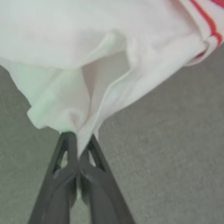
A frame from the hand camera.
does the camera sit more than 0.38 m from pixel (x=135, y=203)
Yes or no?
no
What's the camera's distance to pixel (x=166, y=155)? Use a full sentence.
Pixel (x=166, y=155) is at a depth of 0.206 m.
What's the camera's distance to pixel (x=192, y=165)? Use a full sentence.
The depth at pixel (x=192, y=165) is 0.210 m.
Please report the distance between the lens and pixel (x=180, y=157). Use a full sentence.
The photo places pixel (x=180, y=157) at a depth of 0.208 m.
If I'm looking through this camera, how far away is pixel (x=204, y=146)? Use a full sentence.
In this image, the depth of pixel (x=204, y=146) is roughly 0.213 m.
